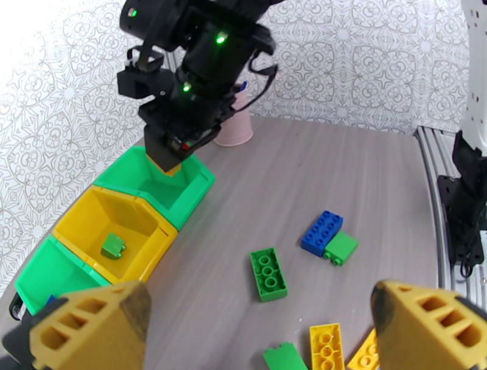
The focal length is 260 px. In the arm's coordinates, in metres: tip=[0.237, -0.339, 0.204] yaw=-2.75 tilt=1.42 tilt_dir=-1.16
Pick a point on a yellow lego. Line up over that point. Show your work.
Yellow lego: pixel (327, 352)
Where the gripper would land: (277, 367)
Offset right in the picture ≈ 0.052 m
Offset up in the picture ≈ 0.014 m
Picture right, in the arm's axes = (cos(yaw), sin(yaw)) = (cos(-2.75), sin(-2.75)) = (-0.924, -0.382)
Picture up, in the arm's axes = (-sin(yaw), cos(yaw)) = (0.382, -0.924)
Move = offset right · picture right + offset up · picture up = 0.052 · (-0.924, -0.382) + 0.014 · (0.382, -0.924) = (-0.043, -0.033) m
Target = tip + move = (0.237, -0.339) + (-0.043, -0.033) = (0.194, -0.372) m
Distance to move = √((-0.043)² + (-0.033)²) = 0.054 m
Lined up before moving (within 0.02 m)? 0.054 ≥ 0.02, so no
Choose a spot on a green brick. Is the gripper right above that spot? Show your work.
Green brick: pixel (268, 271)
Where the gripper would land: (277, 367)
Offset right in the picture ≈ -0.005 m
Offset up in the picture ≈ 0.126 m
Picture right, in the arm's axes = (cos(yaw), sin(yaw)) = (cos(-2.75), sin(-2.75)) = (-0.924, -0.382)
Picture up, in the arm's axes = (-sin(yaw), cos(yaw)) = (0.382, -0.924)
Move = offset right · picture right + offset up · picture up = -0.005 · (-0.924, -0.382) + 0.126 · (0.382, -0.924) = (0.053, -0.115) m
Target = tip + move = (0.237, -0.339) + (0.053, -0.115) = (0.290, -0.454) m
Distance to move = √(0.053² + (-0.115)²) = 0.127 m
Lined up (within 0.02 m)? 0.127 ≥ 0.02, so no
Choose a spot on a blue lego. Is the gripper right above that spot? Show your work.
Blue lego: pixel (320, 234)
Where the gripper would land: (277, 367)
Offset right in the picture ≈ 0.066 m
Offset up in the picture ≈ 0.171 m
Picture right, in the arm's axes = (cos(yaw), sin(yaw)) = (cos(-2.75), sin(-2.75)) = (-0.924, -0.382)
Picture up, in the arm's axes = (-sin(yaw), cos(yaw)) = (0.382, -0.924)
Move = offset right · picture right + offset up · picture up = 0.066 · (-0.924, -0.382) + 0.171 · (0.382, -0.924) = (0.004, -0.183) m
Target = tip + move = (0.237, -0.339) + (0.004, -0.183) = (0.241, -0.522) m
Distance to move = √(0.004² + (-0.183)²) = 0.183 m
Lined up (within 0.02 m)? 0.183 ≥ 0.02, so no
